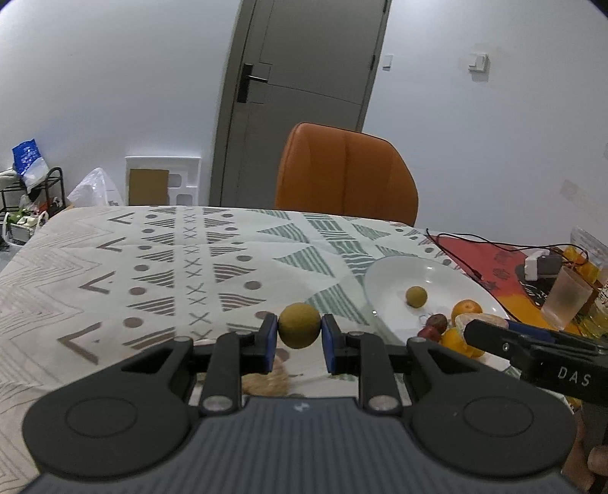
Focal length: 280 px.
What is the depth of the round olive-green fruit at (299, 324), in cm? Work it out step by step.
True size ≈ 2.4 cm
Edges: (299, 302), (299, 349)
Size in the image = 349 - 302 = 47 px
Depth = focal length × true size / size in the image = 280 × 2.4 / 47 = 14.3 cm
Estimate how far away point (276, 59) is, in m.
1.307
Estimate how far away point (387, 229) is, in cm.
54.3
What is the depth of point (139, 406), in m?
0.052
